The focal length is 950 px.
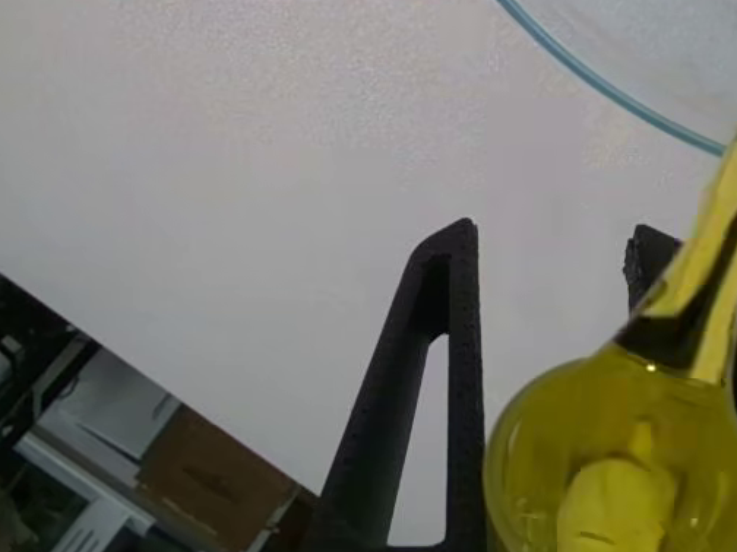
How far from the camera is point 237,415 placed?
42.9 centimetres

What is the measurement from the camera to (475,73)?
0.174 m

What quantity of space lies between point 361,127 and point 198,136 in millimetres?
61

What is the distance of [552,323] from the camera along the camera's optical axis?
224mm

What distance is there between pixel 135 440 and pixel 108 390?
0.514 feet

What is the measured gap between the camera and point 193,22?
21.4 cm

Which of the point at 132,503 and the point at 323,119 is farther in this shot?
the point at 132,503

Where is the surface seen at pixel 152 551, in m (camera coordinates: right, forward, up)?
(-0.621, 2.834, -0.807)

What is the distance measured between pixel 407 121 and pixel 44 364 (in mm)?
2044

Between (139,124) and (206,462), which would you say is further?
(206,462)

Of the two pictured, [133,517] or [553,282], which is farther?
[133,517]

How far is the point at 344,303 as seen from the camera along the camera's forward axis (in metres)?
0.280

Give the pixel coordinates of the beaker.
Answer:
(620,482)

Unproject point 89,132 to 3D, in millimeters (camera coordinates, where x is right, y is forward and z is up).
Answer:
(-80, 287, 42)

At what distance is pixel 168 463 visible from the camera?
2406 millimetres

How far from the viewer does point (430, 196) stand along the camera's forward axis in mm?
212

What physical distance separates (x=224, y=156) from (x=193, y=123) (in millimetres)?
12

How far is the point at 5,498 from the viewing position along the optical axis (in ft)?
9.111
